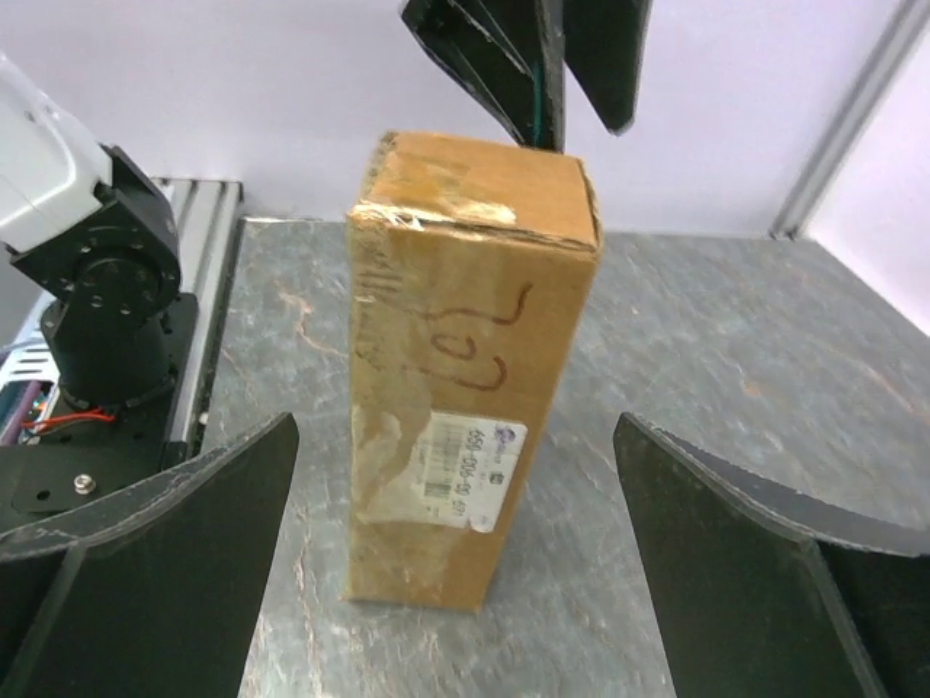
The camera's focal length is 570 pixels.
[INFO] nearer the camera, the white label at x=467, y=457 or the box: the box
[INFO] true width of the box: 7.0 centimetres
